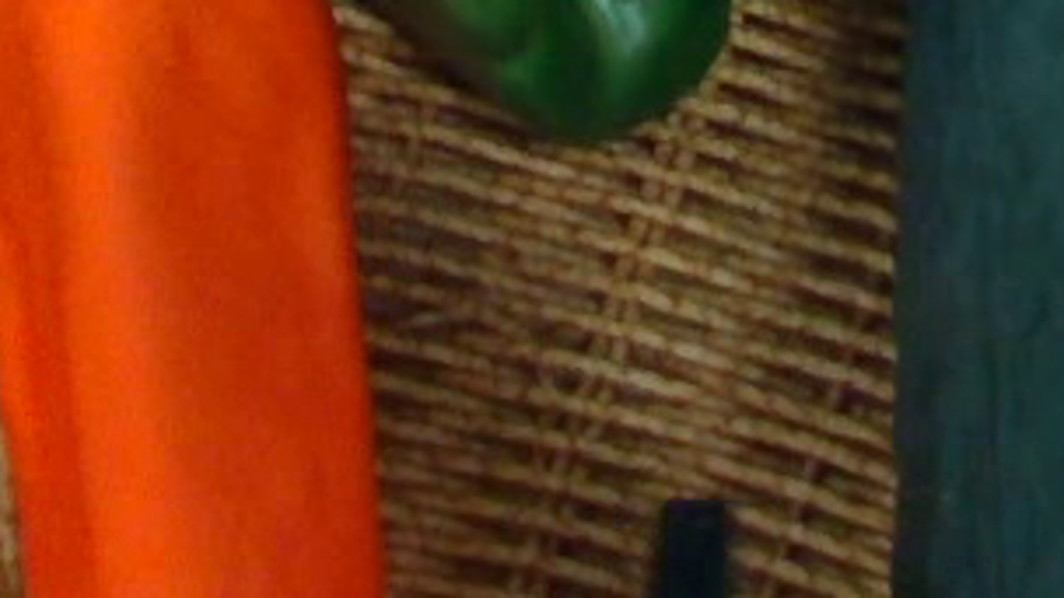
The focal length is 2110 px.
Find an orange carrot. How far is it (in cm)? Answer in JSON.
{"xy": [145, 36], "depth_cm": 22.1}
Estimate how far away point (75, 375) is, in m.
0.210
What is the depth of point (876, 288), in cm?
25.9
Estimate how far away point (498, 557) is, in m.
0.254
